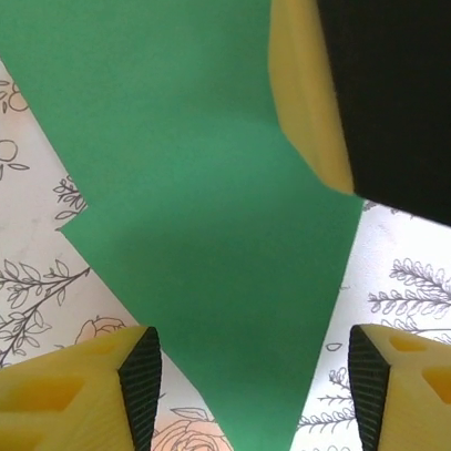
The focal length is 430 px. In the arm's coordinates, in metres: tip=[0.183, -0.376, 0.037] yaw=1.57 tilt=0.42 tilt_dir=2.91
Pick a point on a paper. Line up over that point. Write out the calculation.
Paper: at (209, 196)
Spot straight below the gripper: (245, 310)
Offset right in the picture ≈ -0.009 m
Offset up in the picture ≈ 0.031 m
Picture right, in the arm's axes = (cos(yaw), sin(yaw)) = (cos(1.57), sin(1.57)) = (0.001, 1.000)
Picture up, in the arm's axes = (-sin(yaw), cos(yaw)) = (-1.000, 0.001)
Move = offset right · picture right + offset up · picture up = -0.009 · (0.001, 1.000) + 0.031 · (-1.000, 0.001) = (-0.031, -0.009) m
Target = tip + move = (0.183, -0.376) + (-0.031, -0.009) = (0.152, -0.385) m
Length of the move = √((-0.031)² + (-0.009)²) = 0.032 m
Already lined up (within 0.02 m)? 0.032 ≥ 0.02, so no
